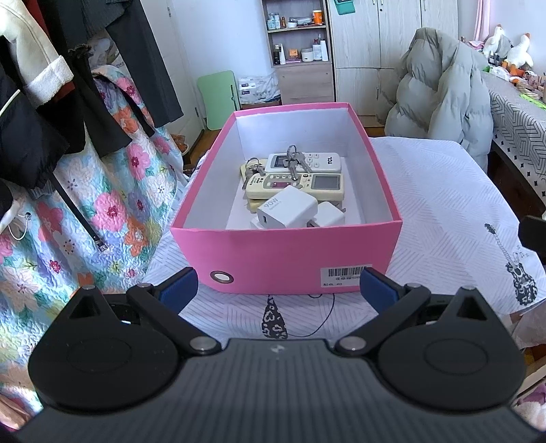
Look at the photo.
Which has the larger distance to the camera, the surface at (x=108, y=35) or the surface at (x=296, y=160)? Format: JSON
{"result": "surface at (x=108, y=35)"}
Where along the depth axis is the surface at (x=288, y=133), counting from the camera in millimeters? Format: JSON
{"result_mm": 437}
need distance the surface at (x=171, y=190) to the surface at (x=460, y=188)
Use millimeters. Format: JSON
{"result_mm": 1170}
